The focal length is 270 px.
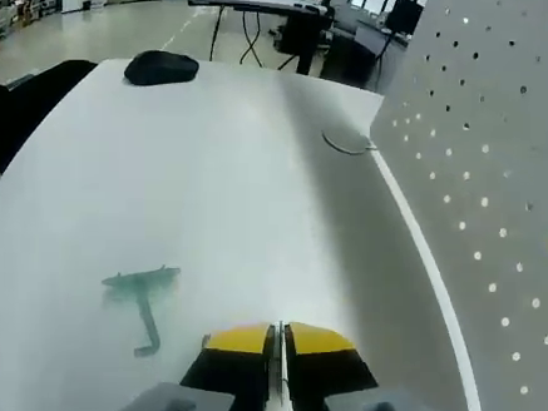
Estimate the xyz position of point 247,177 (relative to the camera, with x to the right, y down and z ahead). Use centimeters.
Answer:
(-2.1, -2.3, 21.2)

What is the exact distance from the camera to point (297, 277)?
16.2 cm

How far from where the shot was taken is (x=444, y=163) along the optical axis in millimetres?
176

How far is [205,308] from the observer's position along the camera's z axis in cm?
13.5

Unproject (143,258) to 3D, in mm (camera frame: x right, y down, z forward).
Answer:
(-79, 33, 144)

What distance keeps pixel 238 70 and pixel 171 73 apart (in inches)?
4.47

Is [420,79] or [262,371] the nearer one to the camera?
[262,371]

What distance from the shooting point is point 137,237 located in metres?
0.15

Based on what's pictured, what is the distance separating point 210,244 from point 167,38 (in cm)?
355.0

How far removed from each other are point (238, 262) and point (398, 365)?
12.2 centimetres

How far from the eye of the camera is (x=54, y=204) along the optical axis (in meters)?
0.15

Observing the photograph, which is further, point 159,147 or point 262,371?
point 159,147

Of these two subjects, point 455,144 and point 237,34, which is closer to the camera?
point 455,144

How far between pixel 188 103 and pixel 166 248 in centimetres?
18.6

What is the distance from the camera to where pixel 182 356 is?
0.11 meters

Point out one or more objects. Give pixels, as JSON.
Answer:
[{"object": "plate", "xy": [536, 179]}]

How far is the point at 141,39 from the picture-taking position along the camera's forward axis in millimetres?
2560

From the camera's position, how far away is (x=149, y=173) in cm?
19.0
